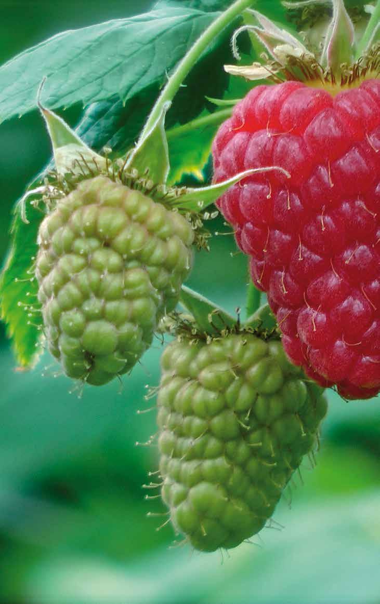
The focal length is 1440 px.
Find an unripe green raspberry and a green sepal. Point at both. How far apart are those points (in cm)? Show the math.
Unripe green raspberry: pixel (230, 433), depth ~ 12.1 cm
Green sepal: pixel (215, 191), depth ~ 10.9 cm
Gap in the image plane ~ 2.0 cm
Depth gap = 12.1 - 10.9 = 1.2 cm
Total distance = sqrt(gap in the image plane**2 + depth gap**2) = sqrt(2.0**2 + 1.2**2) = 2.3 cm
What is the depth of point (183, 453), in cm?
12.3
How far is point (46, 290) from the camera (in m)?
0.109
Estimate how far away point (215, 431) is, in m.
0.122
